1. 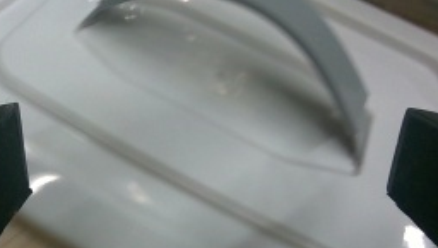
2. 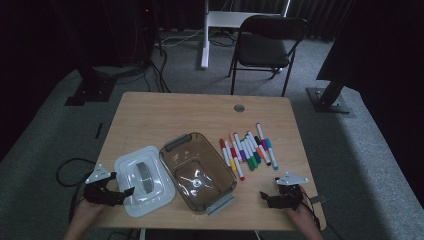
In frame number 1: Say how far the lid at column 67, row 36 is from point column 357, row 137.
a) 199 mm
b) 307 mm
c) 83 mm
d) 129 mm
d
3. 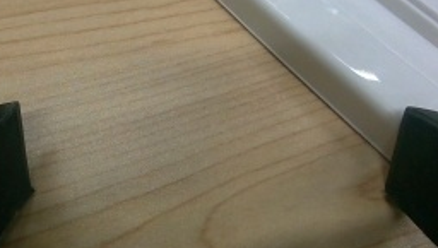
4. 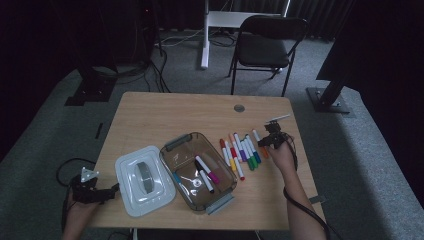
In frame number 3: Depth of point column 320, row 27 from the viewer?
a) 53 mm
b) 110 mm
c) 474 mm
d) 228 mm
b
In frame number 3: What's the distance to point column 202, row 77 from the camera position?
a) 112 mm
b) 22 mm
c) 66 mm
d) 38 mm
a
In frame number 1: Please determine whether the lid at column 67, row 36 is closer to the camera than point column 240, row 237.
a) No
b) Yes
a
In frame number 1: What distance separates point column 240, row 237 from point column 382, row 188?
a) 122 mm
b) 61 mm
b
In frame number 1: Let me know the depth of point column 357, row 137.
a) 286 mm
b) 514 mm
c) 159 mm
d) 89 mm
c
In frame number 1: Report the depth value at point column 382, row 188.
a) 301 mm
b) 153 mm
b
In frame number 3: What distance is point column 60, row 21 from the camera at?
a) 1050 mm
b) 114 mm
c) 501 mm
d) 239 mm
b
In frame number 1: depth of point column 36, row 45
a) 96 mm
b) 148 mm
b
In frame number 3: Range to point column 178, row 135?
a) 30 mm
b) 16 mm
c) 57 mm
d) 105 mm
d
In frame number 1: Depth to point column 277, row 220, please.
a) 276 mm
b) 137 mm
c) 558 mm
b
